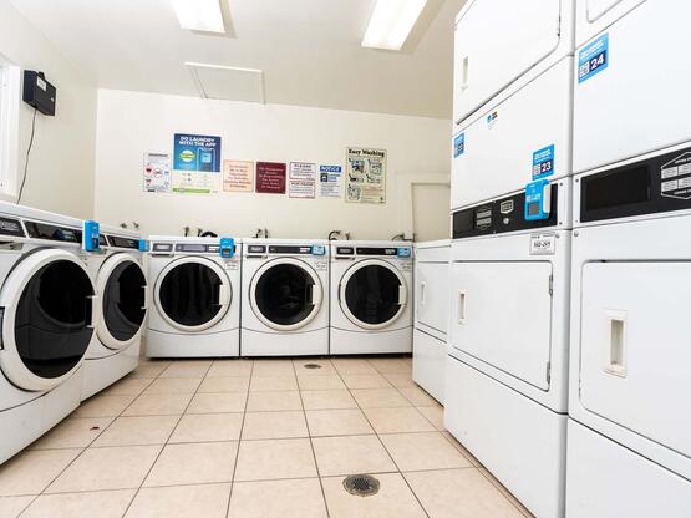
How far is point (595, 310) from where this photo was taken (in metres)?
0.95

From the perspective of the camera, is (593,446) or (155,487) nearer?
(593,446)

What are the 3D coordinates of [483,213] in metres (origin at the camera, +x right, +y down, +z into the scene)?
(0.55, -0.18, 1.41)

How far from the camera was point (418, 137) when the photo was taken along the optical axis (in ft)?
12.8

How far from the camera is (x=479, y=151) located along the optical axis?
1452 millimetres

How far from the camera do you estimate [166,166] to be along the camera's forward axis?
3.29 metres

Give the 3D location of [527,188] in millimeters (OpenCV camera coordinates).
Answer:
(584, -228, 1150)

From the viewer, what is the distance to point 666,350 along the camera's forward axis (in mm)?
780

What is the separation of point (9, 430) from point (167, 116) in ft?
9.79

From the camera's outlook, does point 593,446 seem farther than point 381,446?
No

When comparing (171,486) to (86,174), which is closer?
(171,486)

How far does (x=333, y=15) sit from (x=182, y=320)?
2441 millimetres

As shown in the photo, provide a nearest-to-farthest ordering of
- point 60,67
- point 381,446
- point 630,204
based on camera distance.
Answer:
point 630,204, point 381,446, point 60,67

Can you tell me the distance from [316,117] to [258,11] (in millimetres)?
1447

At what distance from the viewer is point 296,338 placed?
9.34 feet

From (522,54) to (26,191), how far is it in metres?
3.10

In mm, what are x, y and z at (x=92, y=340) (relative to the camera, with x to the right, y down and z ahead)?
(-1390, 447, 1806)

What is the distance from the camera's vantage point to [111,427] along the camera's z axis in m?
1.60

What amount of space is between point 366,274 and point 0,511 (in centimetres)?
235

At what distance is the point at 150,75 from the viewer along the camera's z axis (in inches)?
118

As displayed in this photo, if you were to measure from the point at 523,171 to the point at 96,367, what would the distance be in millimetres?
2294

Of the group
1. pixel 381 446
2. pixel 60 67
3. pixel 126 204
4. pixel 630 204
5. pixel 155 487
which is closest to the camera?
pixel 630 204

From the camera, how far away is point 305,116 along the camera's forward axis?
3.61 meters
